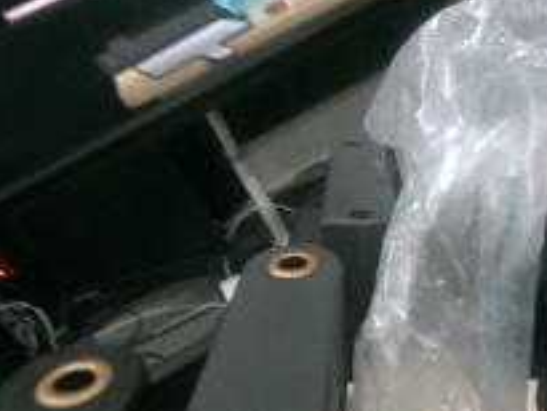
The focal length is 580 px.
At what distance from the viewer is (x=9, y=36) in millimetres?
1546

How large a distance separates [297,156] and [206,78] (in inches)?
27.86

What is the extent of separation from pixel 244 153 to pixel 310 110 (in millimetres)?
216

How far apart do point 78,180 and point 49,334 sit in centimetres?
90.2

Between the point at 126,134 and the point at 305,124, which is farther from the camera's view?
the point at 305,124

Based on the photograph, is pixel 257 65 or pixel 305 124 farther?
pixel 305 124

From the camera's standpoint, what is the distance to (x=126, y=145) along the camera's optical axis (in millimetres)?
907

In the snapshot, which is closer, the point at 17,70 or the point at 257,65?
the point at 257,65

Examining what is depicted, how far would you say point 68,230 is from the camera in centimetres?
173.8

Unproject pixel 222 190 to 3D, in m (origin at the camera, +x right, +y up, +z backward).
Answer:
(-0.127, 0.038, -1.623)

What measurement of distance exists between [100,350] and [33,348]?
5.574ft

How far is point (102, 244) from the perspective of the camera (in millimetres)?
1765

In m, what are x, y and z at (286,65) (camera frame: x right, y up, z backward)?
(0.025, 0.221, -0.935)

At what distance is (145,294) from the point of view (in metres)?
1.912

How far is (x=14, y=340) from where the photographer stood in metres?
1.612

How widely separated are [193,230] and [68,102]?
0.460m

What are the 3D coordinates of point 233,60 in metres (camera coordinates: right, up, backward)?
(-0.059, 0.235, -0.972)

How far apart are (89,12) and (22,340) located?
2.753 feet

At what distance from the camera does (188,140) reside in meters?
1.534

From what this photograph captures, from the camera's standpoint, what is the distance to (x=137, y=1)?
1.420 m

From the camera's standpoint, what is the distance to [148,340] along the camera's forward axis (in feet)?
5.696
